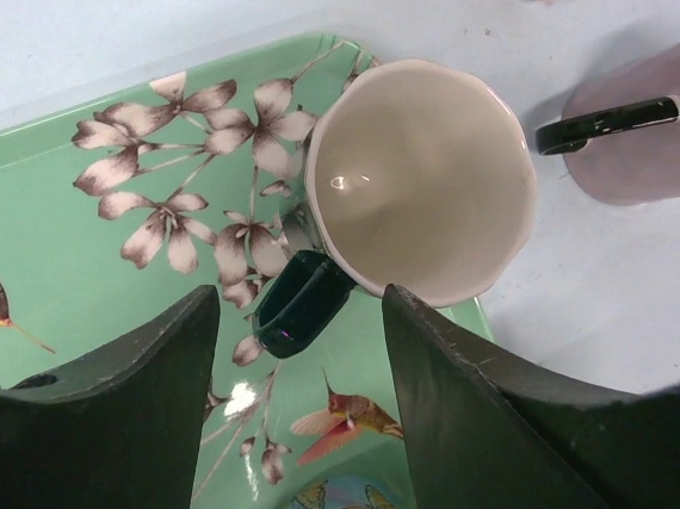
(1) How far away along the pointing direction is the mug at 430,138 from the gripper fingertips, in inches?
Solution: About 3.1 in along the axis.
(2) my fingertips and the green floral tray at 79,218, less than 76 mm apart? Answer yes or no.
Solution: No.
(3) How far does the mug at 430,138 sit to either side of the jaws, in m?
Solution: Close to 0.055 m right.
